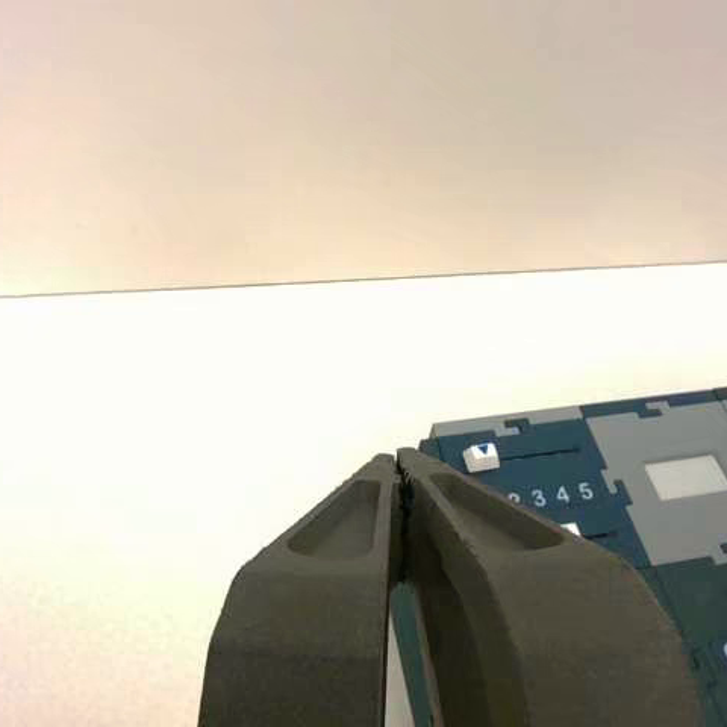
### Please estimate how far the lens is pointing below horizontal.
Around 53°.

